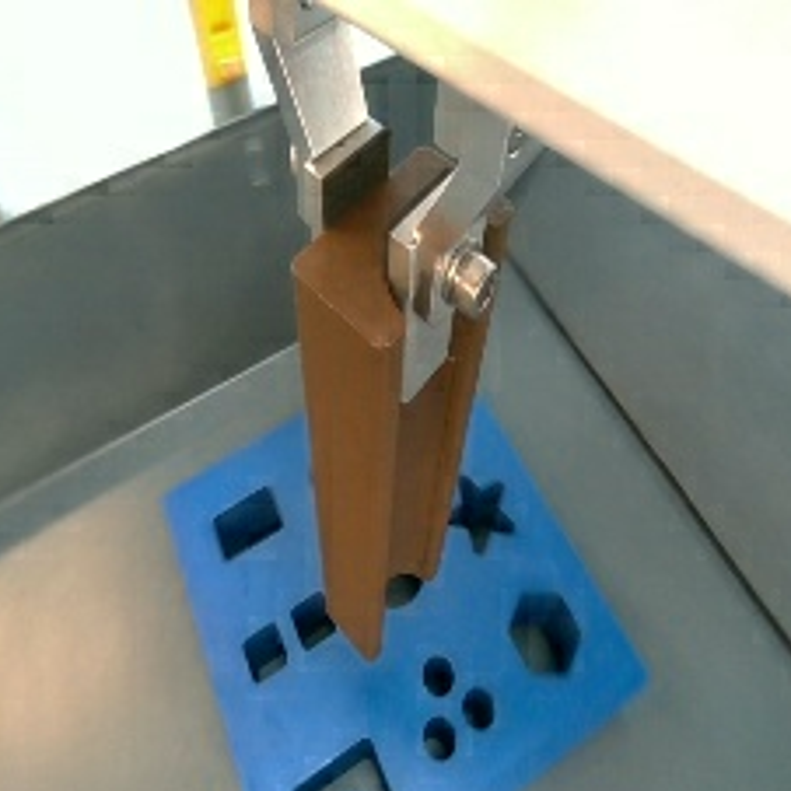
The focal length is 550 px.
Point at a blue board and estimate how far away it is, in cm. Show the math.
Position in the image: (502, 663)
Edge pixels: (225, 723), (557, 529)
Apparent size = sqrt((557 - 225)^2 + (723 - 529)^2) = 385 px
Physical size: about 22.4 cm
Distance from the camera = focal length * physical size / apparent size = 550 * 22.4 / 385 = 32.0 cm
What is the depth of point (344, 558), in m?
0.191
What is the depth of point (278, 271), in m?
0.455
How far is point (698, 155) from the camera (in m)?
0.062
